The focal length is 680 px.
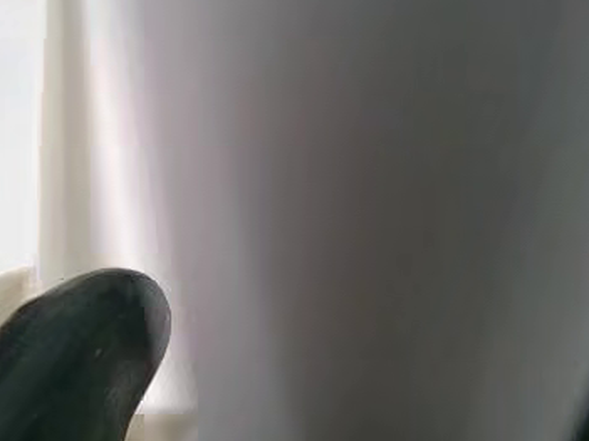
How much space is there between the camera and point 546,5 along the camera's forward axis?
59 mm

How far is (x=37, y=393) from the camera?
0.064m

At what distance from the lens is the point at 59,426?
6.5 centimetres

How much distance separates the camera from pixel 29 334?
7.1 centimetres
